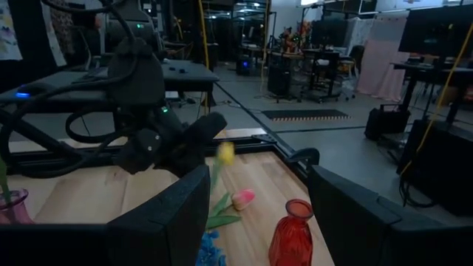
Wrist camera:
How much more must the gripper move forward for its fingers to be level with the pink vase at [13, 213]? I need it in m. Approx. 0.094 m.
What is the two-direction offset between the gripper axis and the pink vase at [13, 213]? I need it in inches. It's 9.0 in to the left and 3.9 in down.
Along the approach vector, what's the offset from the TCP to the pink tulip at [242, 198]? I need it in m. Approx. 0.283 m.
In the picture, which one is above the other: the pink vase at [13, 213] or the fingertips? In the picture, the fingertips are above the pink vase at [13, 213].
